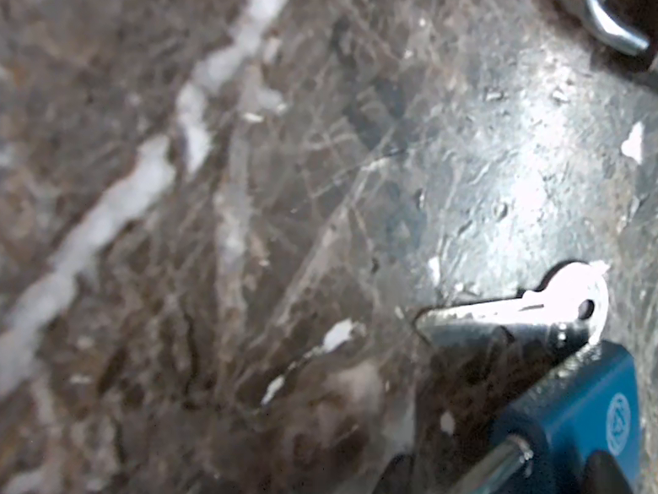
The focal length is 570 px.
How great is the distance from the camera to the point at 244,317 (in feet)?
0.333

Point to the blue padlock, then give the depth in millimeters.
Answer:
(571, 424), 92 millimeters

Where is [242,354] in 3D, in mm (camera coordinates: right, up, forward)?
(-12, -15, 103)

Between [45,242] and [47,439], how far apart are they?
2.7 centimetres

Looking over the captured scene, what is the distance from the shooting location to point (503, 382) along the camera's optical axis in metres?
0.115

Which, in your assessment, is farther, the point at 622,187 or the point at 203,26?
the point at 622,187

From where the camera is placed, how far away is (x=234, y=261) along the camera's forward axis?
0.099 m

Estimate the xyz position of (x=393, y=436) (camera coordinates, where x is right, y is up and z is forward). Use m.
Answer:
(0.013, -0.032, 0.112)

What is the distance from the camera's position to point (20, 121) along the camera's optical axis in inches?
3.51

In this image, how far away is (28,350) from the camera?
97 mm

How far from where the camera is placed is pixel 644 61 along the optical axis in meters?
0.096

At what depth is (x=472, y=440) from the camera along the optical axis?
0.116 metres

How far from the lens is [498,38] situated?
0.097m

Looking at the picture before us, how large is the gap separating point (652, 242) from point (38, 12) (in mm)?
116

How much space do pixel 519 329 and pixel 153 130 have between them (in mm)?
73

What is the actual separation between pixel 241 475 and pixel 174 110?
57 mm
